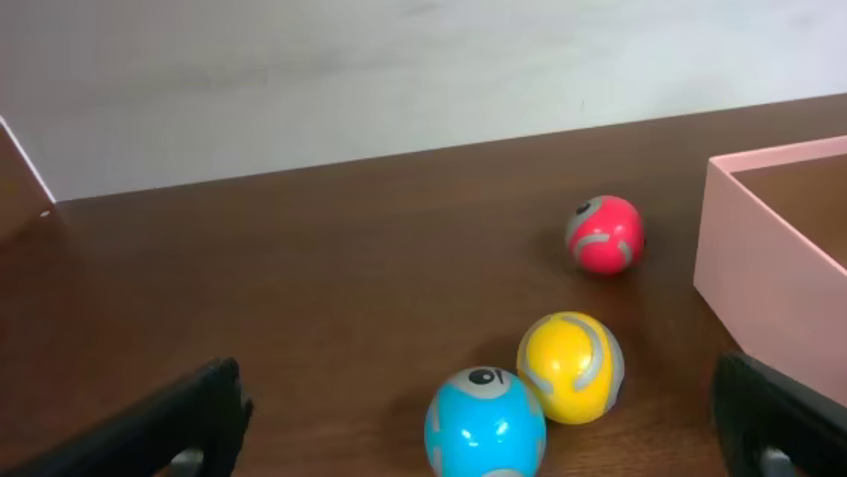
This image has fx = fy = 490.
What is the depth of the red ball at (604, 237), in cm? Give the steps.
True span ≈ 5.6 cm
Opposite edges: (604, 196), (604, 273)
Apparent span = 273 - 196 = 77 px
Distance = focal length · true span / apparent span = 490 · 5.6 / 77 = 35.6 cm
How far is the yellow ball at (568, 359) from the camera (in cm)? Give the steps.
True span ≈ 5.6 cm
Opposite edges: (543, 320), (603, 413)
Apparent span = √((603 - 543)² + (413 - 320)²) = 111 px
Distance = focal length · true span / apparent span = 490 · 5.6 / 111 = 24.7 cm
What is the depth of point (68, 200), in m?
0.638
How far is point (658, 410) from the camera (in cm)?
27.4
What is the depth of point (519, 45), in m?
0.570
